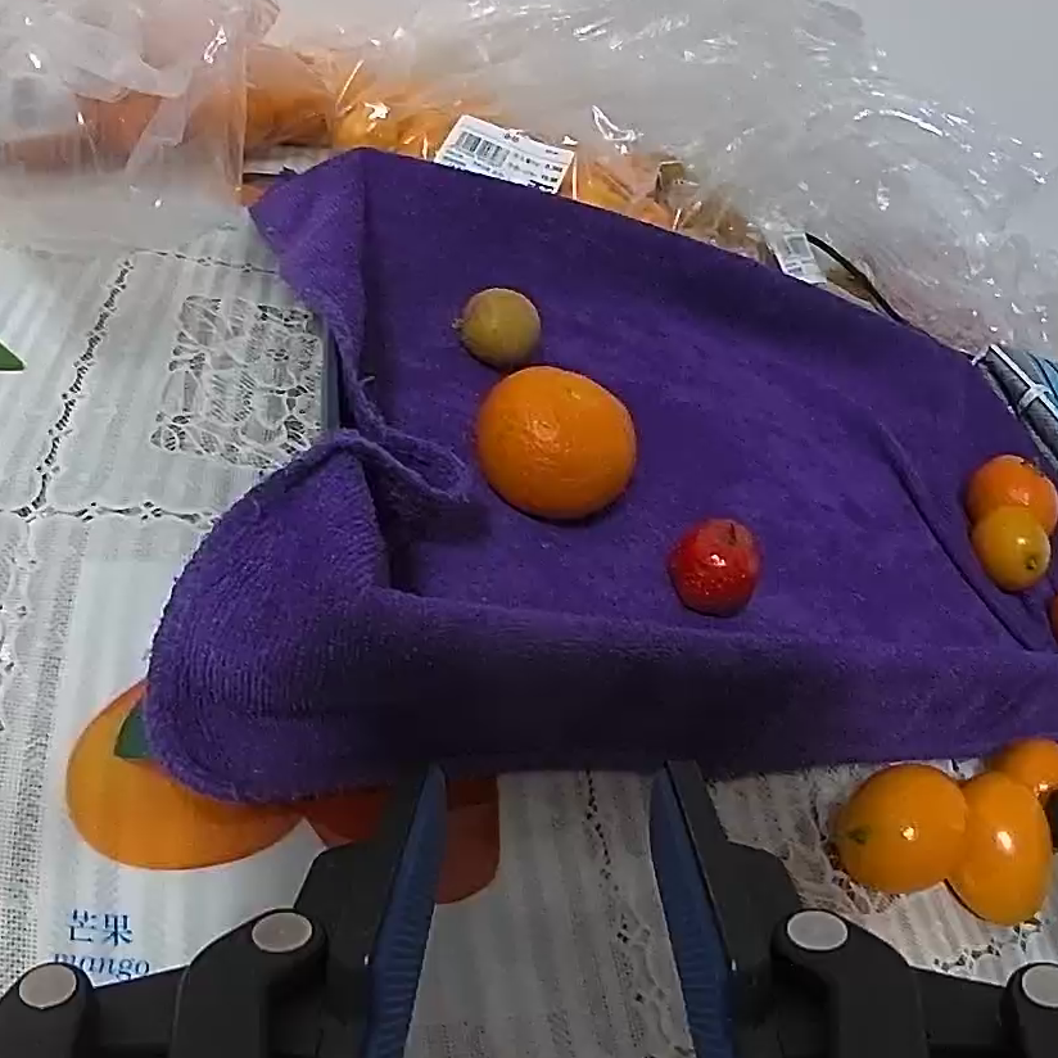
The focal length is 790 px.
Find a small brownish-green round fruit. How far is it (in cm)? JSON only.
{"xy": [498, 325], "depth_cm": 22.7}
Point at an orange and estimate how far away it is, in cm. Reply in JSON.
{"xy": [556, 441], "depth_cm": 18.4}
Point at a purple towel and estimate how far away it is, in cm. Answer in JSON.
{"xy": [370, 614], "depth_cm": 12.2}
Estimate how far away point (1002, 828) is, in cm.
16.5
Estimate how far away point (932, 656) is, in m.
0.17
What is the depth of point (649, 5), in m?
0.34
